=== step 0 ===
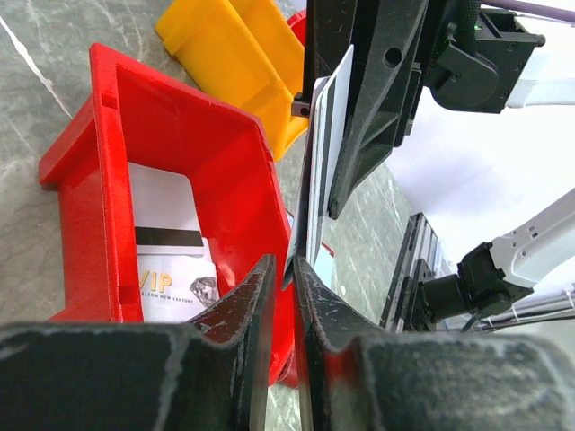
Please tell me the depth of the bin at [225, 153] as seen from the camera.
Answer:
roughly 261 millimetres
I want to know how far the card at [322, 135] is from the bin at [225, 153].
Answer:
roughly 160 millimetres
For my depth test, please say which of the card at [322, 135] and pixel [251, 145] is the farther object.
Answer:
pixel [251, 145]
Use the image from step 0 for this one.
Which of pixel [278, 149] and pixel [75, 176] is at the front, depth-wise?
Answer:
pixel [75, 176]
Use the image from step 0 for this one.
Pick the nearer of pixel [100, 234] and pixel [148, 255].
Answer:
pixel [100, 234]
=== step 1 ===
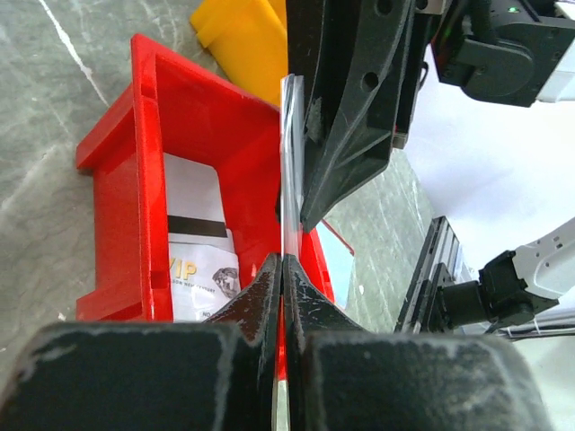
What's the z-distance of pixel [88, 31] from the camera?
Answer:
roughly 245 millimetres
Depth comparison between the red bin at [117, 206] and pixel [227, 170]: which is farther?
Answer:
pixel [227, 170]
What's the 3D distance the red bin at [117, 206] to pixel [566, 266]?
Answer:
roughly 484 millimetres
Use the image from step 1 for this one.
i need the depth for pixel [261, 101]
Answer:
roughly 234 millimetres
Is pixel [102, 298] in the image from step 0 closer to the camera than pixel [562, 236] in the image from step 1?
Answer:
yes
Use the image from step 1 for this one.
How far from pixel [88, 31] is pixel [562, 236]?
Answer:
roughly 525 millimetres
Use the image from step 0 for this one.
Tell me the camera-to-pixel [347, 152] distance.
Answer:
roughly 168 millimetres
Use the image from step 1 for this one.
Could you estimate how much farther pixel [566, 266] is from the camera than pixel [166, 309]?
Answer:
roughly 281 millimetres
